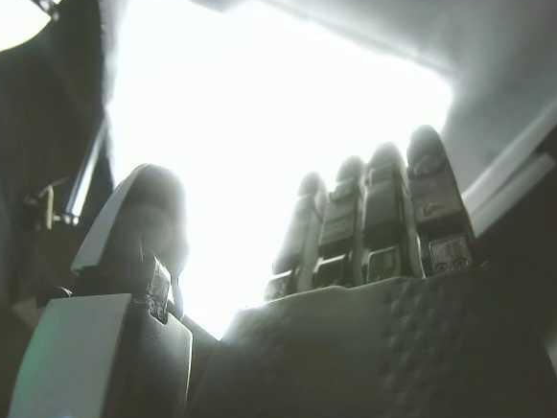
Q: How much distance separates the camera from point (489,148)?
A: 32.3 cm
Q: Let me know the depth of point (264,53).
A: 41.1 cm
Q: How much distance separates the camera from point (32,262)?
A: 74.1 cm
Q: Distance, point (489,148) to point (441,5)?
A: 15.0 cm
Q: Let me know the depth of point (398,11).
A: 32.9 cm
